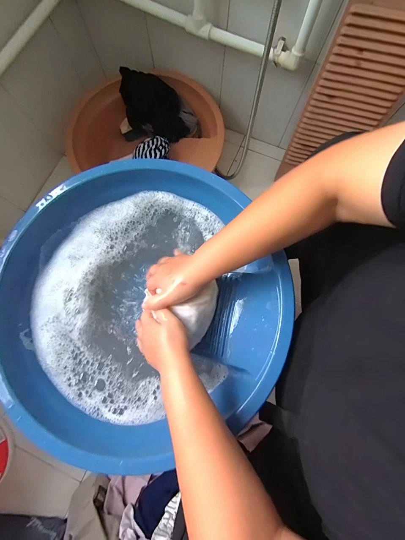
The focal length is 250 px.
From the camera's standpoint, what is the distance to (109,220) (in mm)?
488

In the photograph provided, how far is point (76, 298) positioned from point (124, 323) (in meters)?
0.095

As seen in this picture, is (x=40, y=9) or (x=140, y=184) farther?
(x=40, y=9)

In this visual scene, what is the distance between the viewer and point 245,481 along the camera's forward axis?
24.5 centimetres

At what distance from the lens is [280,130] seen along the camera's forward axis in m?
0.903

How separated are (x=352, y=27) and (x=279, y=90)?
11.95 inches

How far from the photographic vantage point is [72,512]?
61.8 centimetres

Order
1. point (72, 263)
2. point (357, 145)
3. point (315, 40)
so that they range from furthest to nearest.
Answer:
point (315, 40), point (72, 263), point (357, 145)

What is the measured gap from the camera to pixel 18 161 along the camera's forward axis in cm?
79.7

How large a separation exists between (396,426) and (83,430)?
0.407 meters

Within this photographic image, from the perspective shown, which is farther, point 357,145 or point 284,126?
point 284,126

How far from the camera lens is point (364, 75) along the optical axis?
541 millimetres

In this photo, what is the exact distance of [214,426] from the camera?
0.279 metres

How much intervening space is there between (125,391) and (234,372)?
0.190 metres

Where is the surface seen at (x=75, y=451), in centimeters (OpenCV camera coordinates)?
(-18.2, 25.9, 35.1)

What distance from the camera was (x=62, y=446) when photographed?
351 mm

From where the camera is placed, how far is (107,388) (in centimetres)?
42.1

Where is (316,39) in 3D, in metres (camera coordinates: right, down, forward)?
(0.287, -0.578, 0.617)

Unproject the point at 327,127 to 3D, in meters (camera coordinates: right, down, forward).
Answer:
(0.340, -0.387, 0.668)

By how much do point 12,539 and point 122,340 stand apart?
72.7cm

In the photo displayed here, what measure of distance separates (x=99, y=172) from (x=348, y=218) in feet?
1.361

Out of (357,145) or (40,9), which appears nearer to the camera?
(357,145)

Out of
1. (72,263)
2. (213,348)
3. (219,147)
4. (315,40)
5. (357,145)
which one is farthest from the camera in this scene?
(219,147)
